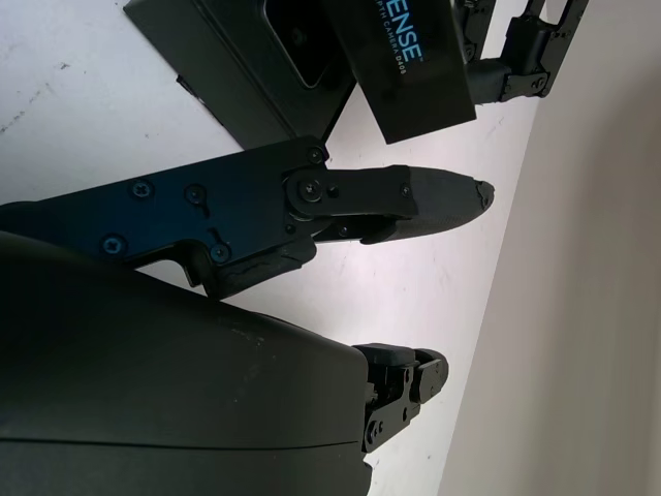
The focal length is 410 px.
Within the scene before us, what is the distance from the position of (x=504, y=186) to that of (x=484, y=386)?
333 millimetres

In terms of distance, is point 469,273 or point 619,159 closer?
point 469,273

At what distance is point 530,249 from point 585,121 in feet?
1.07

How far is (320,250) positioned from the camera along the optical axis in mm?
265

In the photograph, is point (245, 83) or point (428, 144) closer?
point (245, 83)

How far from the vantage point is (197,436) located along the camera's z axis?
0.202 feet

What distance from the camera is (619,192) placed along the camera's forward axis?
2.493 ft

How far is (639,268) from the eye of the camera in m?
0.68

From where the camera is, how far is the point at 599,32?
2.957 ft

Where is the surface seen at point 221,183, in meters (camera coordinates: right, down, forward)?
(-0.022, -0.012, 0.077)

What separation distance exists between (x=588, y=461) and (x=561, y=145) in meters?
0.58

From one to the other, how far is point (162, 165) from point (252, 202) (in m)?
0.11

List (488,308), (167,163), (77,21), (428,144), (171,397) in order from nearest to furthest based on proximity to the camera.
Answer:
1. (171,397)
2. (77,21)
3. (167,163)
4. (428,144)
5. (488,308)

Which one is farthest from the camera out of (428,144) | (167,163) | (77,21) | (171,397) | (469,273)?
(469,273)

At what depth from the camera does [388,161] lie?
0.33 metres

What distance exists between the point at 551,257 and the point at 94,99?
0.76 m

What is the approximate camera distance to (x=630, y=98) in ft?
2.71

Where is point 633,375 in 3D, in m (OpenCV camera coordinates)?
(0.441, 0.191, 0.603)

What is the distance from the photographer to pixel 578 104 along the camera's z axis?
0.86m

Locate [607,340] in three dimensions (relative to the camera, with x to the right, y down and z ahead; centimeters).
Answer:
(42.9, 14.7, 64.4)

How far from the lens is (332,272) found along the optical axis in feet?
0.92

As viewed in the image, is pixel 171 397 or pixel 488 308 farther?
pixel 488 308
